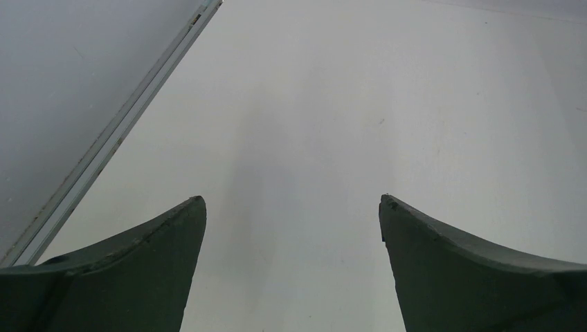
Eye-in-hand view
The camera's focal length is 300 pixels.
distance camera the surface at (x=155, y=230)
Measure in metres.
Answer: 0.096 m
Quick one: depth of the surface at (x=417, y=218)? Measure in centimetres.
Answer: 10.9 cm
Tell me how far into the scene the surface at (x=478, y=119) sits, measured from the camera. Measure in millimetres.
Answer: 307 mm
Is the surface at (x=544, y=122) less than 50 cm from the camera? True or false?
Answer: True
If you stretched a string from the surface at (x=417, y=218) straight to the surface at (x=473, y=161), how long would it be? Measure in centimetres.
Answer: 21.1 cm
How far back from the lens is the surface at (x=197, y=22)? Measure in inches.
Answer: 16.5 in
